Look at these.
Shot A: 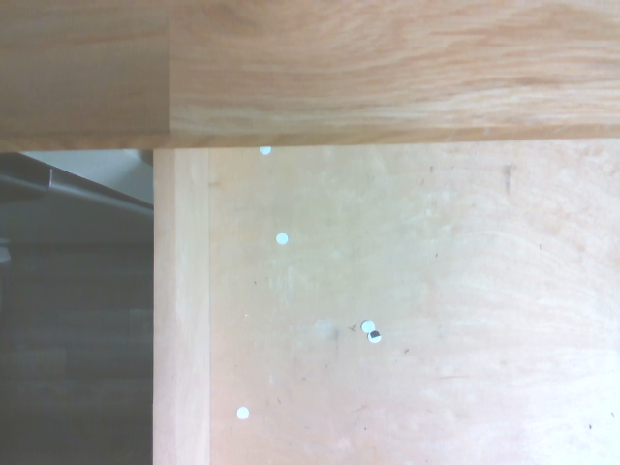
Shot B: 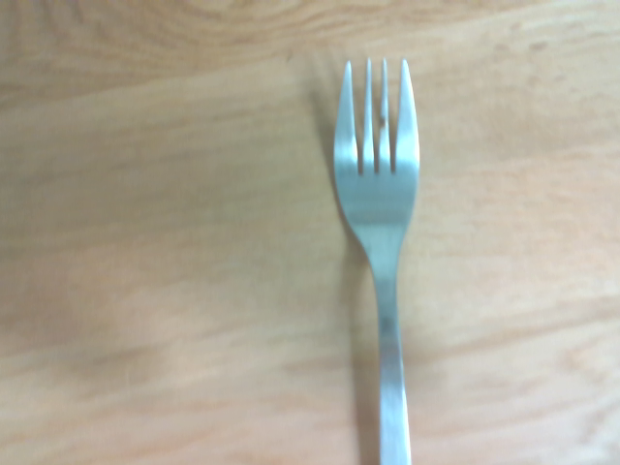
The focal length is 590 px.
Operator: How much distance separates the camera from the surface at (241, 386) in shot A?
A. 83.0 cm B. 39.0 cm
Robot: B. 39.0 cm
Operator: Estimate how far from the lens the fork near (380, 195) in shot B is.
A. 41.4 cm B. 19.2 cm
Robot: B. 19.2 cm
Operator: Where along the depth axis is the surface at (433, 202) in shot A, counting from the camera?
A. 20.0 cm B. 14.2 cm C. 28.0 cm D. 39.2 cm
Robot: D. 39.2 cm
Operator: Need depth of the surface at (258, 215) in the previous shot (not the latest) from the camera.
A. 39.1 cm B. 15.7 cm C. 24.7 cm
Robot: A. 39.1 cm
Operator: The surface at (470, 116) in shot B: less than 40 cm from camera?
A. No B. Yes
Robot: B. Yes
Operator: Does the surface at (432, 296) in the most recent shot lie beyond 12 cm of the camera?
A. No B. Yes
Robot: B. Yes
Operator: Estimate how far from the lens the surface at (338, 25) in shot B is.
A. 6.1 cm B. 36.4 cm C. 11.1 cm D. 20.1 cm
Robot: D. 20.1 cm
